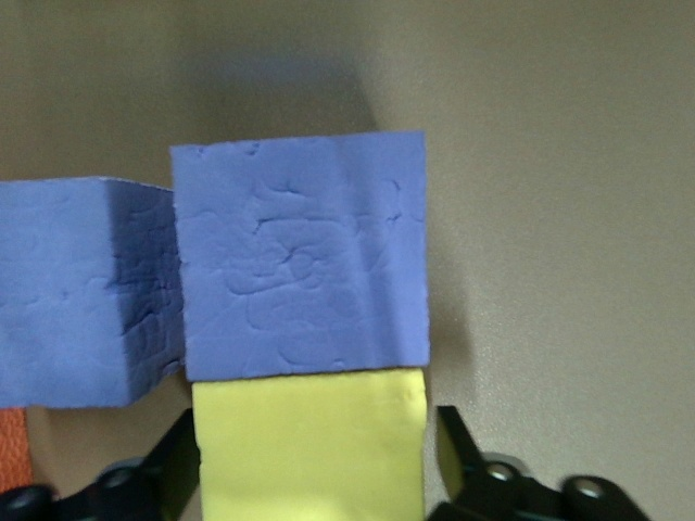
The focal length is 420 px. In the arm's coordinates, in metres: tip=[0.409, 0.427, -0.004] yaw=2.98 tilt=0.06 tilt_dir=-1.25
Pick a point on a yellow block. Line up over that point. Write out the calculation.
Yellow block: pixel (306, 445)
Going straight down, the gripper lands at: (322, 415)
Error right in the picture ≈ 0.001 m
Error up in the picture ≈ 0.017 m, after correcting for the viewing angle (in raw pixels, the point is below the landing spot)
Picture right, in the arm's axes = (cos(yaw), sin(yaw)) = (cos(2.98), sin(2.98)) = (-0.987, 0.161)
Picture up, in the arm's axes = (-sin(yaw), cos(yaw)) = (-0.161, -0.987)
Move = error right * picture right + error up * picture up = 0.001 * (-0.987, 0.161) + 0.017 * (-0.161, -0.987) = (-0.004, -0.017) m
New position = tip + move = (0.409, 0.427) + (-0.004, -0.017) = (0.405, 0.410) m
Length of the move = sqrt((-0.004)^2 + (-0.017)^2) = 0.017 m
Lined up already (within 0.02 m)? 0.017 < 0.02, so yes
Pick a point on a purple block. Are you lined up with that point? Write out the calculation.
Purple block: pixel (300, 255)
Going straight down, the gripper lands at: (322, 415)
Error right in the picture ≈ 0.001 m
Error up in the picture ≈ 0.065 m
Picture right, in the arm's axes = (cos(yaw), sin(yaw)) = (cos(2.98), sin(2.98)) = (-0.987, 0.161)
Picture up, in the arm's axes = (-sin(yaw), cos(yaw)) = (-0.161, -0.987)
Move = error right * picture right + error up * picture up = 0.001 * (-0.987, 0.161) + 0.065 * (-0.161, -0.987) = (-0.011, -0.064) m
New position = tip + move = (0.409, 0.427) + (-0.011, -0.064) = (0.398, 0.363) m
Length of the move = sqrt((-0.011)^2 + (-0.064)^2) = 0.065 m
Lined up (within 0.02 m)? 0.065 >= 0.02, so no
